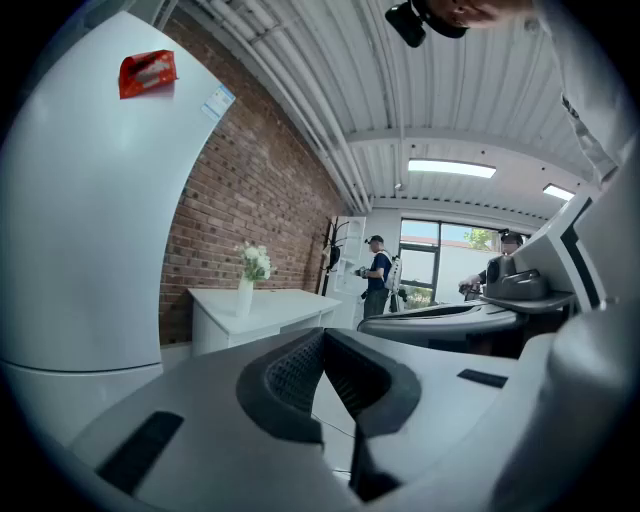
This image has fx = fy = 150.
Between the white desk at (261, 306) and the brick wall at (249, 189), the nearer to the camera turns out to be the white desk.
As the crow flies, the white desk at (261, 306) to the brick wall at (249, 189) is 89.5 cm.
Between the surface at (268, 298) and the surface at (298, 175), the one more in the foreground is the surface at (268, 298).
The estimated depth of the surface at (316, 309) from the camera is 107.6 cm.
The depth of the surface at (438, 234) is 296.5 cm.
